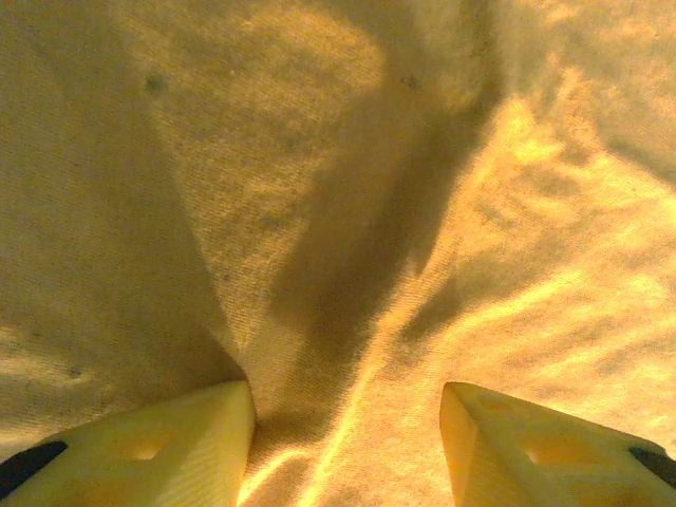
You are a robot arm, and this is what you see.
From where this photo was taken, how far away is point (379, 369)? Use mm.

99 mm

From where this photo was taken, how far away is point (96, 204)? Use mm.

71 mm

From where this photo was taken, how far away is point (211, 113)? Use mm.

72 mm

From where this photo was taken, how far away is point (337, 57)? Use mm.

76 mm

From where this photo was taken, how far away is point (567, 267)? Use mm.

108 mm

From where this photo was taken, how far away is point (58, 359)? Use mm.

77 mm

